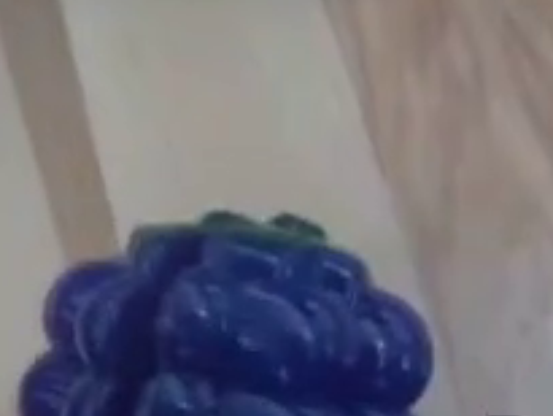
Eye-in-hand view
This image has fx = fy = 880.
Query: Checking: how far is the spot at pixel (x=338, y=117) from the spot at pixel (x=465, y=309)? (in centimeters)
Result: 3.7 cm.
Query: From the camera, how far is the spot at pixel (x=540, y=131)? (in centimeters)
Result: 14.8 cm.
Query: Q: distance between the spot at pixel (x=241, y=174) and the spot at pixel (x=292, y=306)? (in centimeters)
Result: 5.4 cm.
Query: Camera distance of the spot at pixel (x=465, y=309)? (in centimeters)
Result: 13.8 cm.
Query: Compare the depth of the spot at pixel (x=338, y=117) and the spot at pixel (x=249, y=268). Which is farther?
Result: The spot at pixel (x=338, y=117).
